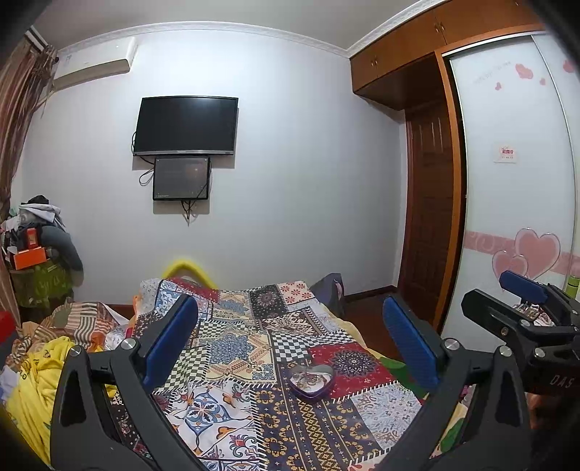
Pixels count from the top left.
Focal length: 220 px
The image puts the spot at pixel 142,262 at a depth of 1.3 m.
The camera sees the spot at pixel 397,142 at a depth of 2.0 m.
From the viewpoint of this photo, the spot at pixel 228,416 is 0.3 m away.
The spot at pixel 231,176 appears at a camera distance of 1.5 m.
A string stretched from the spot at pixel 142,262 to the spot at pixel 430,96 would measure 2.8 m.
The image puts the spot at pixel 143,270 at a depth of 1.4 m.
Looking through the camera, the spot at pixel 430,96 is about 1.4 m away.
